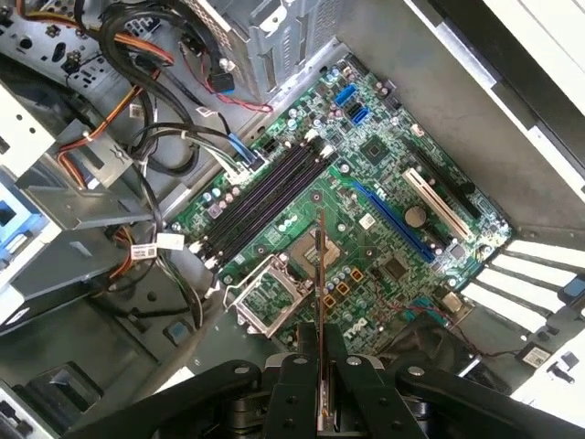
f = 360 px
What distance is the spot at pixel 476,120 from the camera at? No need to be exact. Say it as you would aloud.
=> twenty-eight centimetres
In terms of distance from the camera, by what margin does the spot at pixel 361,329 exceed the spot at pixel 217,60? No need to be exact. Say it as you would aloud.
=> eight centimetres
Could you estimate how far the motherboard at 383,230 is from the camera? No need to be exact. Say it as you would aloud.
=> thirty-five centimetres
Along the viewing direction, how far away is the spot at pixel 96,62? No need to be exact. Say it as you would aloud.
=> thirty-three centimetres
